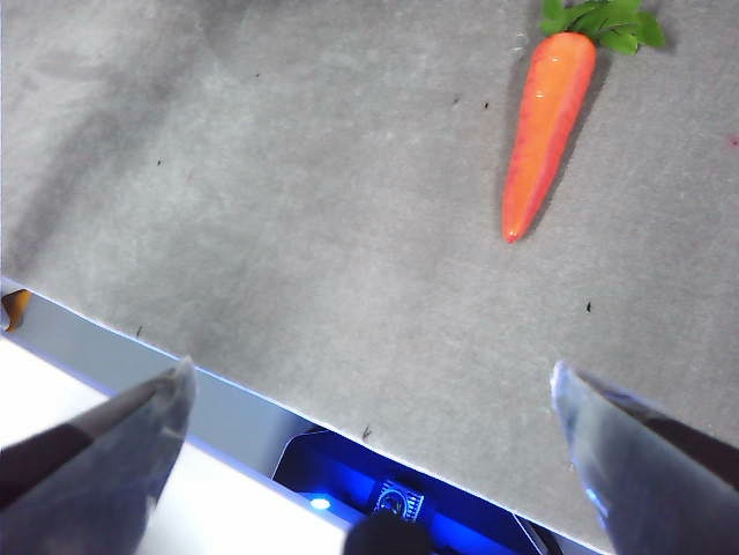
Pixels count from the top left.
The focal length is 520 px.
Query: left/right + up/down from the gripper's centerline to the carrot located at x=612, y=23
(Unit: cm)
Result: 15.3 centimeters to the right, then 10.2 centimeters up
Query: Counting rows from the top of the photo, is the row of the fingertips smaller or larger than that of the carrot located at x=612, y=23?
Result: Larger
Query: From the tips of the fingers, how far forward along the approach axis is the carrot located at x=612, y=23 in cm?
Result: Approx. 26.2 centimeters
